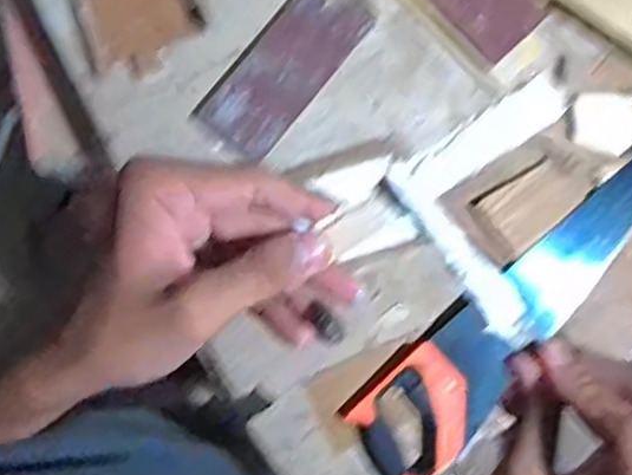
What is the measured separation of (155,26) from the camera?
928 millimetres

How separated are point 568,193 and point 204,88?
1.417 feet

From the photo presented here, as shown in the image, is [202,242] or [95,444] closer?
[202,242]

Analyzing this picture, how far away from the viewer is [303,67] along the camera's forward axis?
0.92 metres

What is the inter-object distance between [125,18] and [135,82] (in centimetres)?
7.8

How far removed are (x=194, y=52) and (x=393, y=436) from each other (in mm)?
493

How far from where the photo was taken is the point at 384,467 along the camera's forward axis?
2.882ft

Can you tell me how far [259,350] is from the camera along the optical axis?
915mm

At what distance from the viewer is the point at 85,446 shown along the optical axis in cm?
41.0

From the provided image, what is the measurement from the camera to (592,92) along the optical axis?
937mm

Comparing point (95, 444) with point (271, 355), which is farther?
point (271, 355)

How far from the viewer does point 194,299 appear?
0.30 metres

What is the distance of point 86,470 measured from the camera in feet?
1.28

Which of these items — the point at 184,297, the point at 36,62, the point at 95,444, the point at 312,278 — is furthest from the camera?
the point at 36,62

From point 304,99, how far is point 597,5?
350mm

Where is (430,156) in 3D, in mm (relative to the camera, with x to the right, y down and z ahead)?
(47, -33, 326)

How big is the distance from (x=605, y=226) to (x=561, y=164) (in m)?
0.08

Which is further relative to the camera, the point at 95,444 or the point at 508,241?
the point at 508,241

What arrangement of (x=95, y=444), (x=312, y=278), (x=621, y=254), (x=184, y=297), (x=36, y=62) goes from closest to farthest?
(x=184, y=297) → (x=312, y=278) → (x=95, y=444) → (x=621, y=254) → (x=36, y=62)

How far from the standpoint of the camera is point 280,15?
0.93 meters

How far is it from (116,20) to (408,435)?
0.58 metres

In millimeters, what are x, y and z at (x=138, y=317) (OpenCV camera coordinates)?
(-68, 30, 303)

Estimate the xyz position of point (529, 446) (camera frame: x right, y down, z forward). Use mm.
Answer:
(88, 85, 331)
